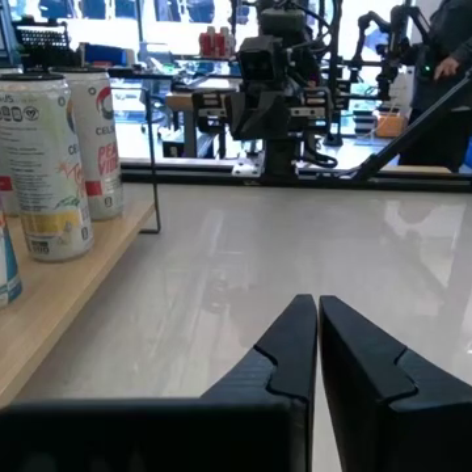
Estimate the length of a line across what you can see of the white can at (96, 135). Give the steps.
Actual size ≈ 16.2 cm
Opposite edges: (79, 69), (118, 216)
Apparent size = √((118 - 79)² + (216 - 69)²) = 152 px
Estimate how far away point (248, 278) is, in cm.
47.2
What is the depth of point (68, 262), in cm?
38.5
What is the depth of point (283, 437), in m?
0.036
